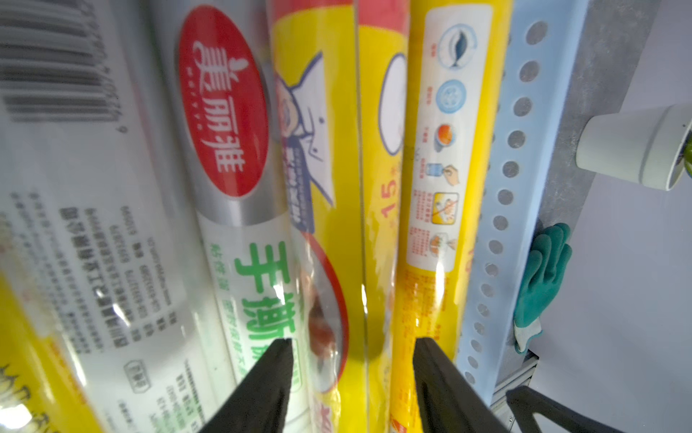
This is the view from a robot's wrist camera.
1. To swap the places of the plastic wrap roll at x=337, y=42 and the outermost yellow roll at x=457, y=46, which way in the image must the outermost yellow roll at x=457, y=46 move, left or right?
left
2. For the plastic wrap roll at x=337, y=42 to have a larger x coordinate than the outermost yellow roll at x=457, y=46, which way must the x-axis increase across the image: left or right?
left
